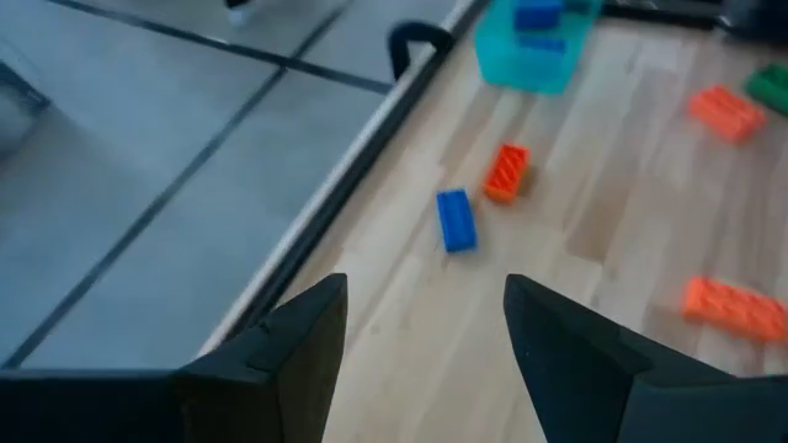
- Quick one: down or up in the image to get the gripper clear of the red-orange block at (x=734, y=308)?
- Up
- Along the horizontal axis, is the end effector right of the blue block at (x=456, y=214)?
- No
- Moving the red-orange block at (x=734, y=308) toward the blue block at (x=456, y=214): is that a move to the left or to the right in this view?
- Left
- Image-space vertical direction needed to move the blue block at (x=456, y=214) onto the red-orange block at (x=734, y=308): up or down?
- Down
